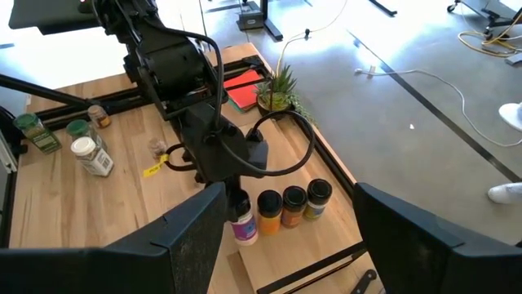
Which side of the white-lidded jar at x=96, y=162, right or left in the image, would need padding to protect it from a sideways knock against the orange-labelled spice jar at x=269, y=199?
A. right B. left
A. right
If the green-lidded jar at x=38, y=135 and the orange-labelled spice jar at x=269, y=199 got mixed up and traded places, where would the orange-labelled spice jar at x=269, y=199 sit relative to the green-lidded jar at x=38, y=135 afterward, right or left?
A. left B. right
A. left
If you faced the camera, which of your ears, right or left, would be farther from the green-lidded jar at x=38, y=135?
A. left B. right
A. left
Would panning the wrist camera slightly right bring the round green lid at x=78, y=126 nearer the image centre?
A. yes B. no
B. no
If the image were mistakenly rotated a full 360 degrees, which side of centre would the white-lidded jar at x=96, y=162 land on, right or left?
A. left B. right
A. left
